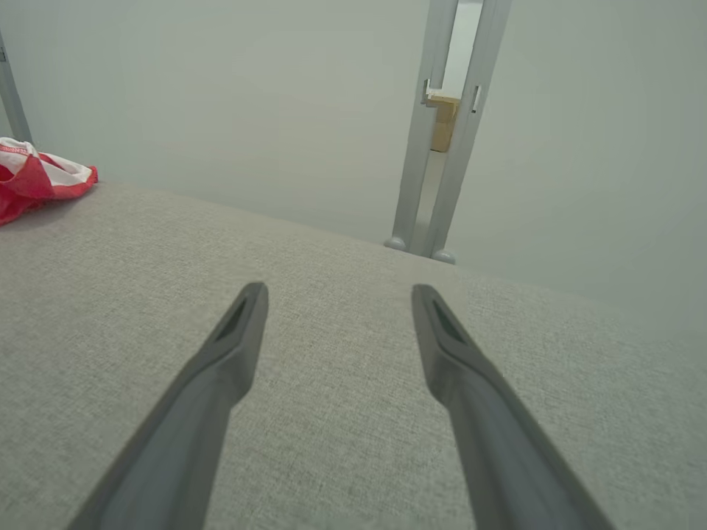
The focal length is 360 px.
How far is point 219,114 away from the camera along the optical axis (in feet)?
2.188

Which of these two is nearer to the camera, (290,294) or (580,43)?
(290,294)

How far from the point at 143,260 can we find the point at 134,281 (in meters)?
0.029

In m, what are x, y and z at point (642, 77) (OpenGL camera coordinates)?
(0.361, 0.234, -0.461)

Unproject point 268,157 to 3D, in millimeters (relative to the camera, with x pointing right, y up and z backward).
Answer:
(-162, 206, -677)

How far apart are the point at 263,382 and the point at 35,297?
178 millimetres

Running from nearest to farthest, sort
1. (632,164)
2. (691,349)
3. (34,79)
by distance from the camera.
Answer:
(691,349) < (632,164) < (34,79)

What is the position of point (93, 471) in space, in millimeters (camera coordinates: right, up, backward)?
(-111, -89, -143)

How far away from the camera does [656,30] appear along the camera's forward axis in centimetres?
43.6

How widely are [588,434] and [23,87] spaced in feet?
3.962

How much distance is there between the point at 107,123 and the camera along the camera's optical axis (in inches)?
29.84

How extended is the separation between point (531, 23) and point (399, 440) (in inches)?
21.01

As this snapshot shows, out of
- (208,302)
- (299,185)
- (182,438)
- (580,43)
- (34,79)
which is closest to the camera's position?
(182,438)

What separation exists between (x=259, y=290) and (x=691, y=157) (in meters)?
0.624

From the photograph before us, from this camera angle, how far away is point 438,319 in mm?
92

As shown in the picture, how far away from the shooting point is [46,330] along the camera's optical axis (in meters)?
0.204

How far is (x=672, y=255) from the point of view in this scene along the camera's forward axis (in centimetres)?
54.7

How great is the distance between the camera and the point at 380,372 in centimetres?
21.0

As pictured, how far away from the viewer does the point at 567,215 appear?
56.4 centimetres

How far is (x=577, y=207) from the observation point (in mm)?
555

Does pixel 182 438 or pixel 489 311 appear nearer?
pixel 182 438

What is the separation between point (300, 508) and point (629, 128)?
588 mm
